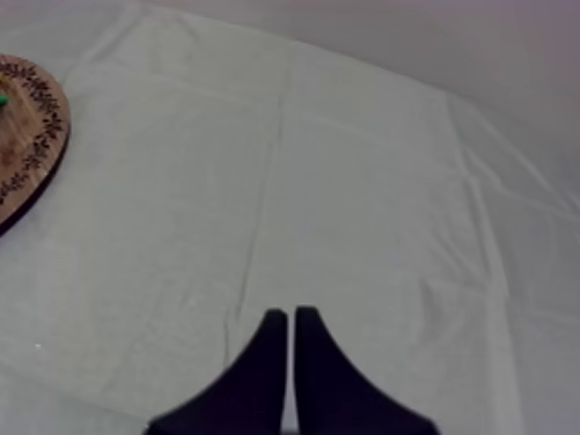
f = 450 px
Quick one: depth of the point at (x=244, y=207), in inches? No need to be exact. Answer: 14
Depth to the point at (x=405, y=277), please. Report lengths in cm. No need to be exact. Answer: 35
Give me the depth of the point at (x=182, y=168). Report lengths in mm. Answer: 376
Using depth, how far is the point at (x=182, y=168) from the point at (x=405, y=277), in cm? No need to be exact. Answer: 21
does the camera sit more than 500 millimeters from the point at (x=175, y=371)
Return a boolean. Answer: false
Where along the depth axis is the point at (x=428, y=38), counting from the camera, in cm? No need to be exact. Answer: 57
